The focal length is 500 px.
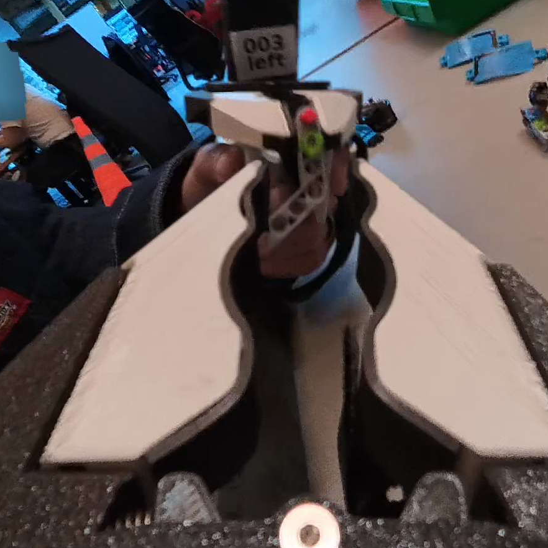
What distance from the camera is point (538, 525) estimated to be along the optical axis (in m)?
0.057

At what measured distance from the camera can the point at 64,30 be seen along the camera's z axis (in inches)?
53.33

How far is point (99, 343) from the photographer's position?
0.083m

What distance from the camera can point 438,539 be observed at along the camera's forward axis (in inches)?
2.10

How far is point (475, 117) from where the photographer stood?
384mm

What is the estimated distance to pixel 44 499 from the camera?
6.5 cm
